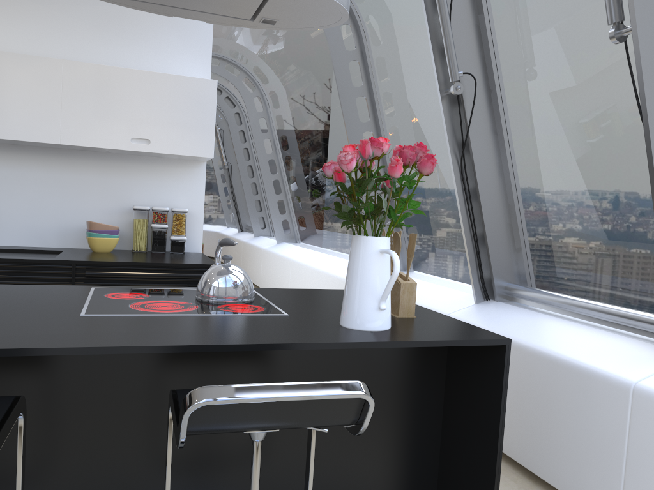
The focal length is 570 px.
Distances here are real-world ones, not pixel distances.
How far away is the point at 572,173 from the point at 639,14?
1.00 metres

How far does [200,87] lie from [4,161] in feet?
4.47

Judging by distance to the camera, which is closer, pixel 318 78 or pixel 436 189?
pixel 436 189

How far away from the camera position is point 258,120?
798 cm

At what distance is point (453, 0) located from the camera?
10.4 feet

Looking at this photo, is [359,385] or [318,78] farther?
[318,78]

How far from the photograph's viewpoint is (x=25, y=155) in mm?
3719

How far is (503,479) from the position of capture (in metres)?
2.68

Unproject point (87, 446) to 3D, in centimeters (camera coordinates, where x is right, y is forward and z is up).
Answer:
(-70, 165, -59)

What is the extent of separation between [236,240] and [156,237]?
6290 mm

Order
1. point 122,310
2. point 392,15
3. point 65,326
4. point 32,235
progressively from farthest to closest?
point 392,15 > point 32,235 > point 122,310 > point 65,326

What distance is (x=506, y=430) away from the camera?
2.83 m

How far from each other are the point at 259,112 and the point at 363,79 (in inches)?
138

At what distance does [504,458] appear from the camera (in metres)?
2.92

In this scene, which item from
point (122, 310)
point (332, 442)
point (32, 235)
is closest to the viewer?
point (122, 310)

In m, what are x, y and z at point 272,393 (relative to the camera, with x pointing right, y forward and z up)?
(-0.11, 1.12, -0.29)

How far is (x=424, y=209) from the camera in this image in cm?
446

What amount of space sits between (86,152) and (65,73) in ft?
1.87

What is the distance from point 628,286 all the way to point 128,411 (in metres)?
2.32

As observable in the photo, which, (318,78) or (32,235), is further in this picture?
(318,78)

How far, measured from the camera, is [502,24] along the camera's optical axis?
10.2ft

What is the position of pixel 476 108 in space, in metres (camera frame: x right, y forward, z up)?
(0.86, 3.28, 0.79)

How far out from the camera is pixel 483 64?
3272mm
